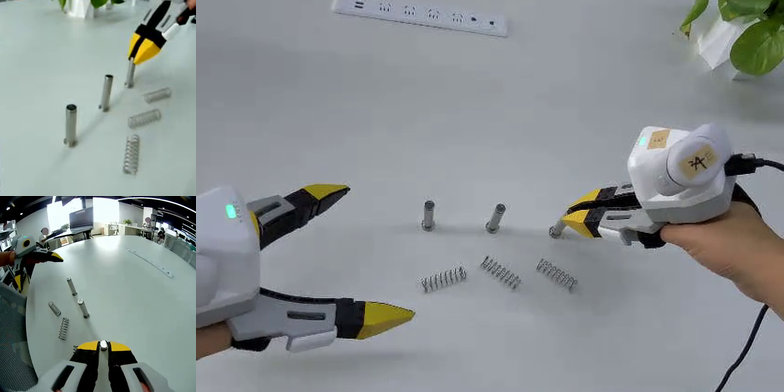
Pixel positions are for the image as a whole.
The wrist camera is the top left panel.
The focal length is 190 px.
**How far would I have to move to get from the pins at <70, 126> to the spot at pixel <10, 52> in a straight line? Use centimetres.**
Approx. 29.8 centimetres

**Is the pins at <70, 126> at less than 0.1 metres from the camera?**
No

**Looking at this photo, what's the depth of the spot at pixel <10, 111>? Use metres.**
Approx. 0.249 metres

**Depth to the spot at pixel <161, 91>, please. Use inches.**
Approx. 12.6 inches

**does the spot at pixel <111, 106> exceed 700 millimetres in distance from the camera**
No

